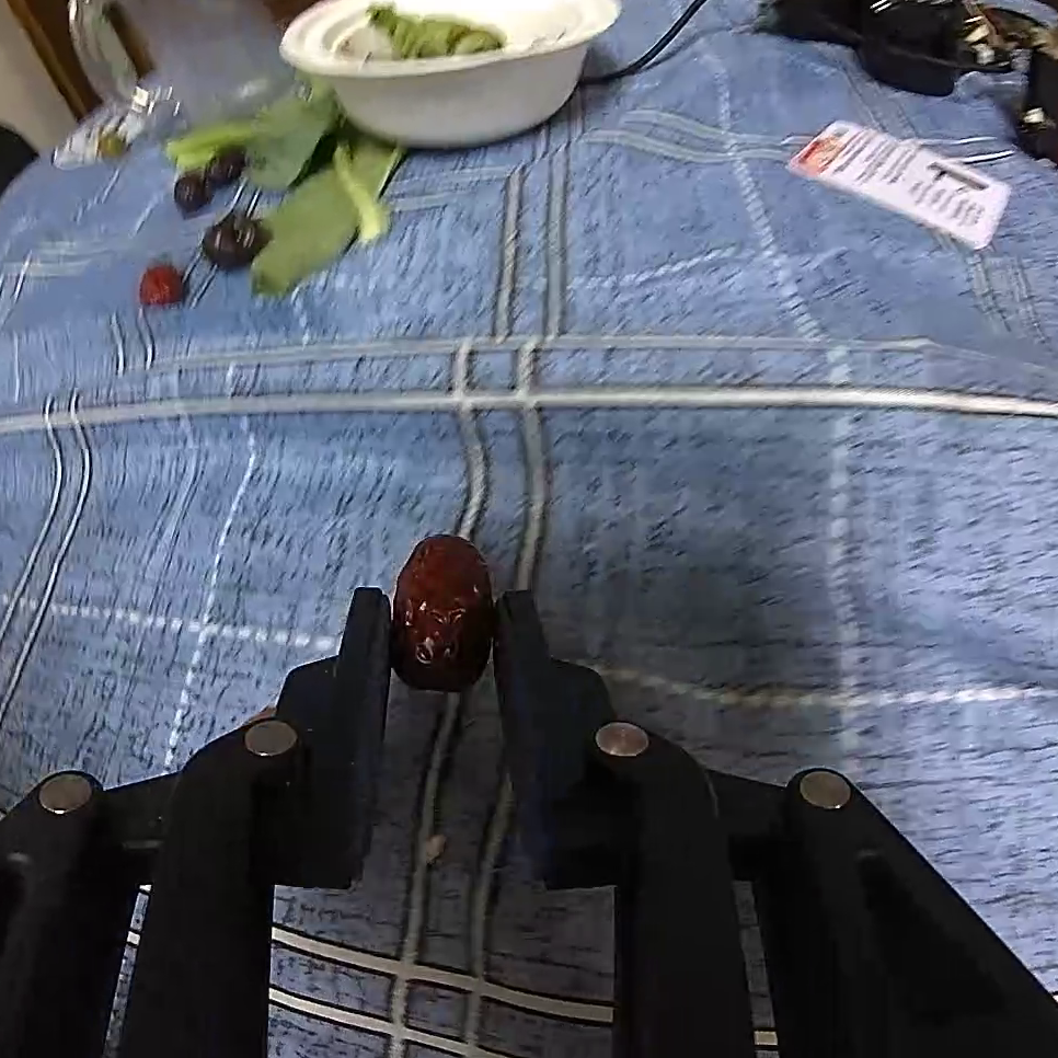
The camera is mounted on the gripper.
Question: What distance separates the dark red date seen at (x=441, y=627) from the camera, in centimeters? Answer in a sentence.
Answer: The dark red date seen at (x=441, y=627) appears at a camera distance of 11.2 cm.

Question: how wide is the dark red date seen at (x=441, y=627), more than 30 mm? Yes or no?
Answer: no

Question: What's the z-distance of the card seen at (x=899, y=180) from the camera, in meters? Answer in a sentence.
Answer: The distance from the camera to the card seen at (x=899, y=180) is 0.196 m.

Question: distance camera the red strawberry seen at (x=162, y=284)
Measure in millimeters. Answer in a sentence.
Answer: Along the camera's viewing axis, the red strawberry seen at (x=162, y=284) is 266 mm out.

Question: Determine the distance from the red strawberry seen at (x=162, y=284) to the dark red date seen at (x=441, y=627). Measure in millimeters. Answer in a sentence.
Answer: The straight-line distance between the red strawberry seen at (x=162, y=284) and the dark red date seen at (x=441, y=627) is 217 mm.

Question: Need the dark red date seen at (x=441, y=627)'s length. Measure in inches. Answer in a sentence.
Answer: The longest visible dimension of the dark red date seen at (x=441, y=627) is 1.2 in.

